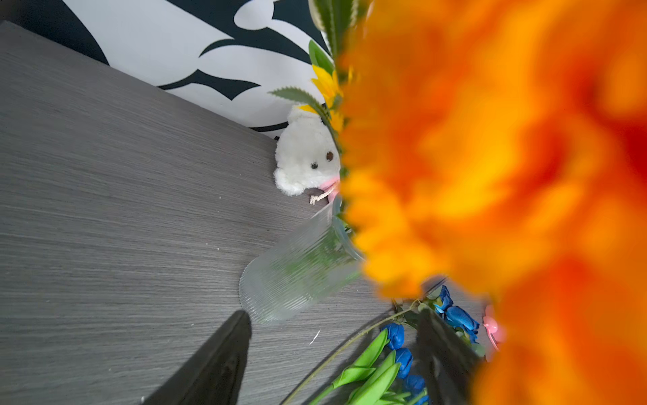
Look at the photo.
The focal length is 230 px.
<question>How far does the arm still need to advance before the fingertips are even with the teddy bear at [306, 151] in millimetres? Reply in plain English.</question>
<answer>In the gripper's forward direction, the gap from the tips to the teddy bear at [306, 151] measures 306 mm.</answer>
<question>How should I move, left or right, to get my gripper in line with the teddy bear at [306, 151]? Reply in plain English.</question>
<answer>To grasp the teddy bear at [306, 151], the jaws have to slide left.</answer>
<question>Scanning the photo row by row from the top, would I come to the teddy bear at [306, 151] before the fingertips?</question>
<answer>Yes.</answer>
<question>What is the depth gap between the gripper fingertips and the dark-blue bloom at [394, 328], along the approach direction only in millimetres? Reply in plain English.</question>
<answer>The along-axis distance from the fingertips to the dark-blue bloom at [394, 328] works out to 183 mm.</answer>
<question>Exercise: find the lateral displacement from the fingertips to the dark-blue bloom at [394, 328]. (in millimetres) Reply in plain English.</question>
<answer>With respect to the gripper tips, the lateral displacement of the dark-blue bloom at [394, 328] is 110 mm right.</answer>
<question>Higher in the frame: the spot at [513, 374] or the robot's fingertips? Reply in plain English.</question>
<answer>The robot's fingertips are higher in the frame.</answer>
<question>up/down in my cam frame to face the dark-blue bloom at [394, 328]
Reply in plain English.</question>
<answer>For pointing at the dark-blue bloom at [394, 328], the required shift in the wrist image is down.</answer>
